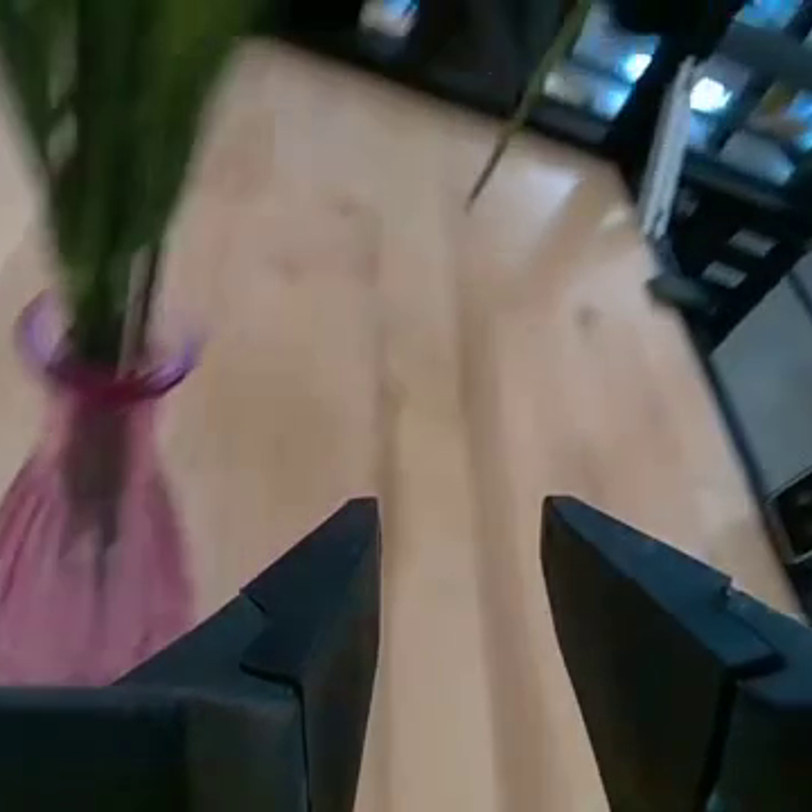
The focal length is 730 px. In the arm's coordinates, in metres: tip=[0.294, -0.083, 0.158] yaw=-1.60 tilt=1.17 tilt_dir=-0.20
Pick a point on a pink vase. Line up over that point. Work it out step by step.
Pink vase: at (86, 524)
Going straight down, the gripper lands: below the image
Offset right in the image: about -0.059 m
Offset up in the image: about 0.051 m
Image right, in the arm's axes = (cos(yaw), sin(yaw)) = (cos(-1.60), sin(-1.60)) = (-0.029, -1.000)
Image up, in the arm's axes = (-sin(yaw), cos(yaw)) = (1.000, -0.029)
Move = offset right * image right + offset up * image up = -0.059 * (-0.029, -1.000) + 0.051 * (1.000, -0.029) = (0.053, 0.058) m
Target = tip + move = (0.294, -0.083) + (0.053, 0.058) = (0.347, -0.025) m
Distance to move = sqrt(0.053^2 + 0.058^2) = 0.079 m
Lined up before the move (within 0.02 m)? 0.079 >= 0.02, so no
